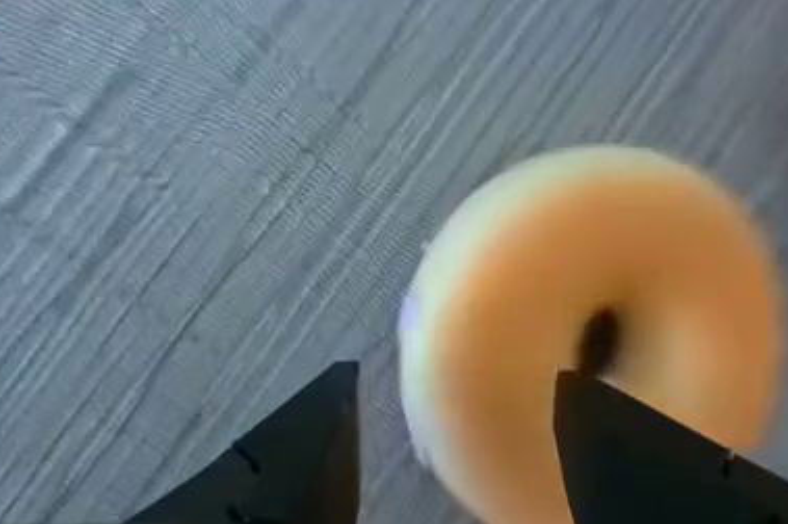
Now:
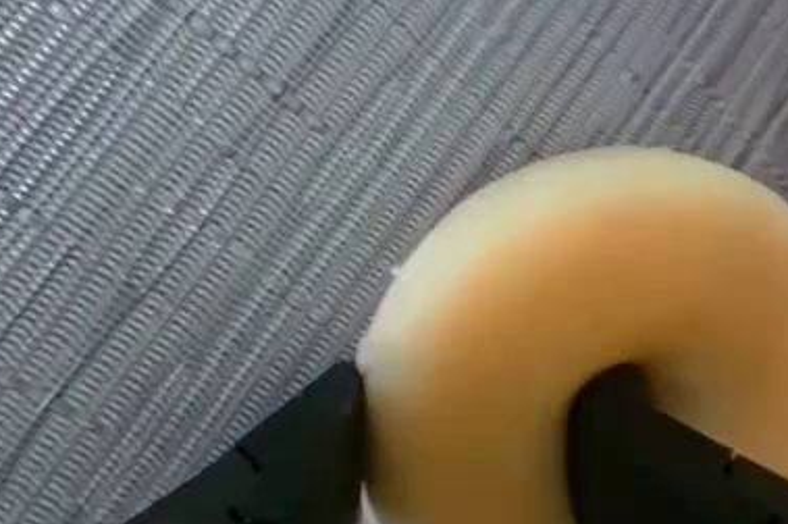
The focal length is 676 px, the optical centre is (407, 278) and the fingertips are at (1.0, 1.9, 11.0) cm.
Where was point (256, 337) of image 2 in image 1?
[329, 284]
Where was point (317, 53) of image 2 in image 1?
[369, 76]
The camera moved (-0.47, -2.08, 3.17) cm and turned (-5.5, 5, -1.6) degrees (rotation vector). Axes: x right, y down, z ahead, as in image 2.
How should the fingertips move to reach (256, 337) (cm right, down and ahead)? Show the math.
In image 1: (329, 284)
Lens distortion: small
Without the rotation = (329, 284) rotated by (5.5, -5, 1.6) degrees = (269, 215)
Parallax in y = 215 - 337 = -122 px
Pixels from centre = 215 - 278 = -63 px
Depth = (focal length * move down - pixels from centre * move ahead) / parallax = (676 * (-2.08) - (-63) * 3.17) / (-122) = (-1406.08 - (-199.71)) / (-122) = -1206.37 / (-122) = 9.9 cm
Right of the camera = (x - centre x) * depth / focal length = (256 - 407) * 9.9 / 676 = -2.2 cm
Down from the camera = (y - centre y) * depth / focal length = (337 - 278) * 9.9 / 676 = 0.9 cm
Offset = (right, down, depth) - fingertips = (-2.2, 0.9, 9.9) - (1.0, 1.9, 11.0) = (-3.2, -1.0, -1.1) cm
Between the fingers? maybe
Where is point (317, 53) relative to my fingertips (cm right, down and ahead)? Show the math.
In image 1: (369, 76)
Lens distortion: small
Without the rotation = (369, 76) rotated by (5.5, -5, 1.6) degrees = (314, -1)
Parallax in y = -1 - 53 = -54 px
Pixels from centre = -1 - 278 = -279 px
Depth = (focal length * move down - pixels from centre * move ahead) / parallax = (676 * (-2.08) - (-279) * 3.17) / (-54) = (-1406.08 - (-884.43)) / (-54) = -521.65 / (-54) = 9.7 cm
Right of the camera = (x - centre x) * depth / focal length = (317 - 407) * 9.7 / 676 = -1.3 cm
Down from the camera = (y - centre y) * depth / focal length = (53 - 278) * 9.7 / 676 = -3.2 cm
Offset = (right, down, depth) - fingertips = (-1.3, -3.2, 9.7) - (1.0, 1.9, 11.0) = (-2.3, -5.1, -1.3) cm
Between the fingers? no
